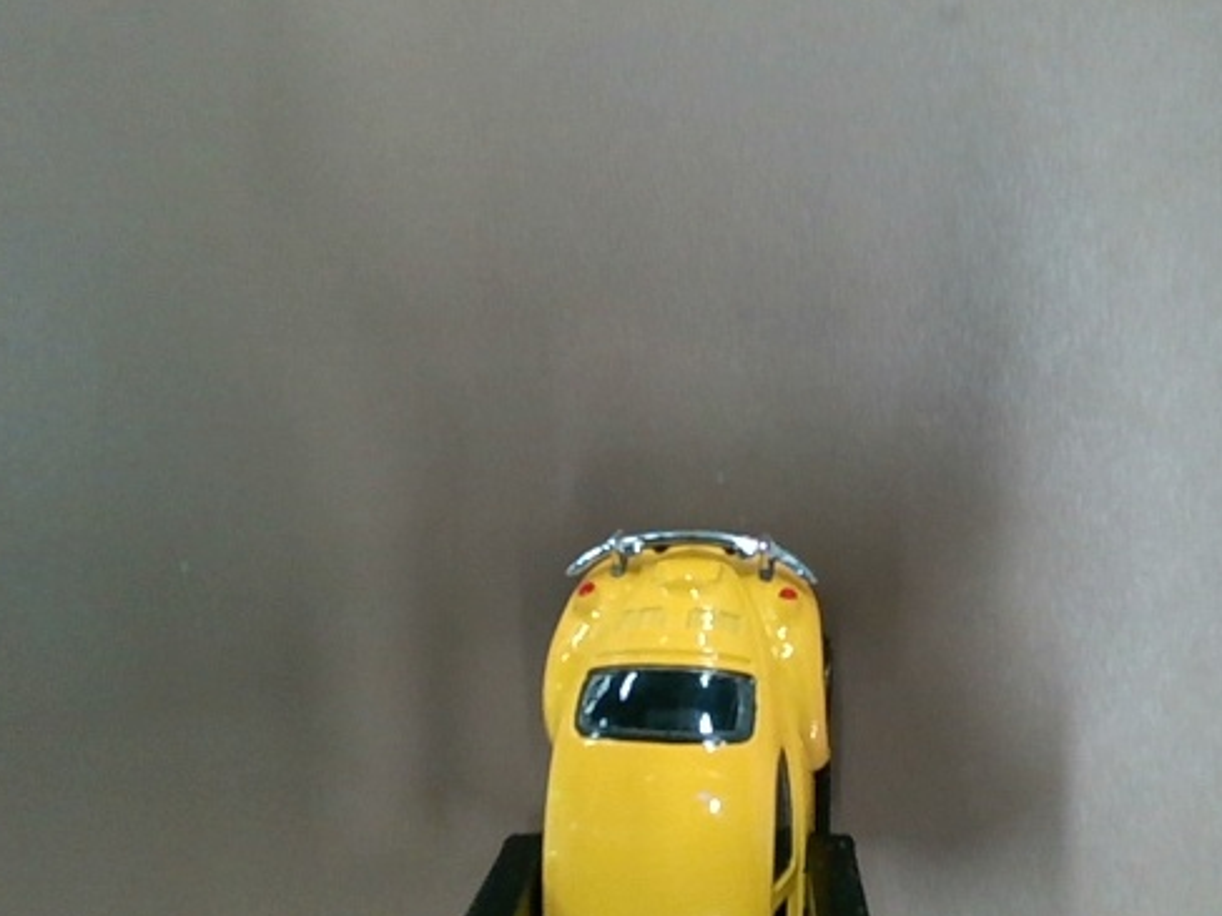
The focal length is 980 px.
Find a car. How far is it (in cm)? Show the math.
Location: (683, 696)
Edge pixels: (545, 820), (816, 820)
Span in pixels = 816 - 545 = 271 px
Physical span ≈ 3.9 cm
Depth = focal length × physical span / span in pixels = 980 × 3.9 / 271 = 14.1 cm
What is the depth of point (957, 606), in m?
0.161
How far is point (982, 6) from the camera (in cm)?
15.1
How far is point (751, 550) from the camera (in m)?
0.157
